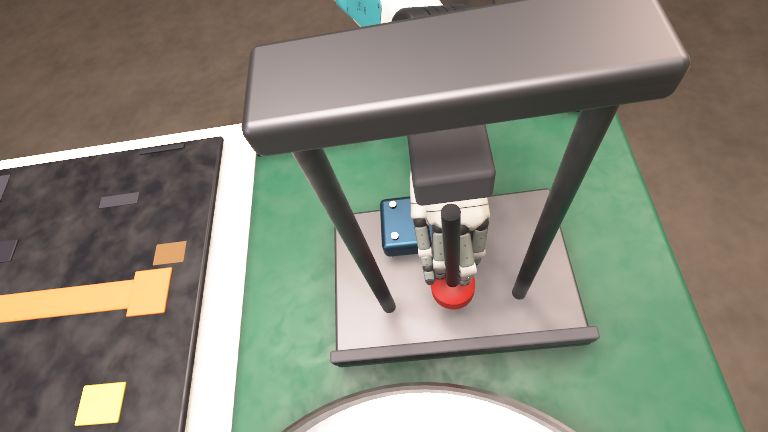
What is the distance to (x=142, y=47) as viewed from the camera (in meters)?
2.140

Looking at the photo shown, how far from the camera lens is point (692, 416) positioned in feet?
1.591

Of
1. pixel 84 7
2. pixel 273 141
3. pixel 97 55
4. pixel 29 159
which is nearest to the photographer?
pixel 273 141

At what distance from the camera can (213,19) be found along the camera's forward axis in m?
2.156

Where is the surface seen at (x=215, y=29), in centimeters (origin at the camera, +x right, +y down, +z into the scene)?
(-82.8, -91.7, 211.8)

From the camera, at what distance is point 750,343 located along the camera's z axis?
3.827 feet

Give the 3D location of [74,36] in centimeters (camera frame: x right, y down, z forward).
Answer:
(-162.8, -94.4, 226.7)

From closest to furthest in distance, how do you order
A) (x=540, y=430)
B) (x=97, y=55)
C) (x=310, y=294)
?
(x=540, y=430)
(x=310, y=294)
(x=97, y=55)

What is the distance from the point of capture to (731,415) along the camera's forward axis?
0.480 meters

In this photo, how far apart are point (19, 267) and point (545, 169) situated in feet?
2.789

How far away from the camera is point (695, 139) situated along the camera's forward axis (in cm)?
146.4

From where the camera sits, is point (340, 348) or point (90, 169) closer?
point (340, 348)

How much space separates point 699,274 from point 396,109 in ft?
4.699

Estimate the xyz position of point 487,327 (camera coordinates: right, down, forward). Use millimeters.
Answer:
(131, 141, 544)

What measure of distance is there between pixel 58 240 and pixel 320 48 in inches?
28.31

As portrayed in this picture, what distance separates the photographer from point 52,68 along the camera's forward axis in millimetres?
2171

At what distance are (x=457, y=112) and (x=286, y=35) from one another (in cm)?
205.2

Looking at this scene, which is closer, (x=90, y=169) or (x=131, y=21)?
(x=90, y=169)

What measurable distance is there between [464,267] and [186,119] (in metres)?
1.774

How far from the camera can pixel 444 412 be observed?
0.519 m

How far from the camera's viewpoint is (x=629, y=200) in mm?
611

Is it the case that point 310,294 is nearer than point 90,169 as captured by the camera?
Yes

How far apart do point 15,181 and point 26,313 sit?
0.282 metres
